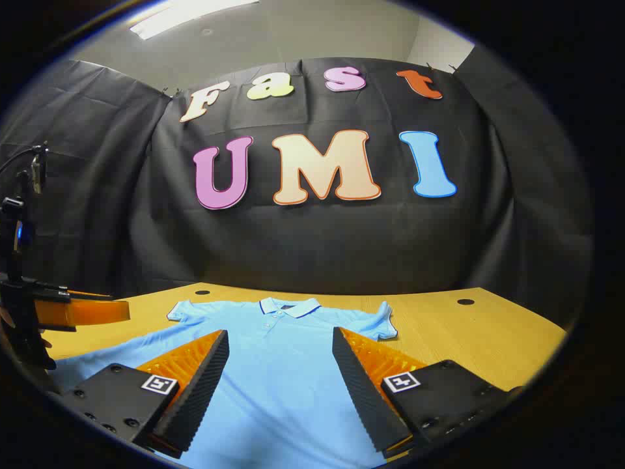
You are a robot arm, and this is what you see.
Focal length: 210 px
measured depth of the spot at 328,292	27.5 in
d(the spot at 328,292, the spot at 174,372)	26.2 in
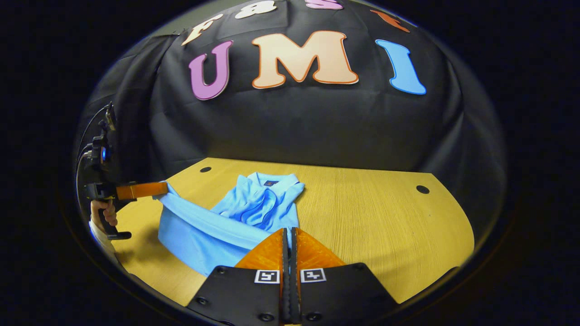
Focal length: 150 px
measured depth of the spot at 186,197	14.3 in
d(the spot at 292,125, the spot at 371,229)	17.2 in
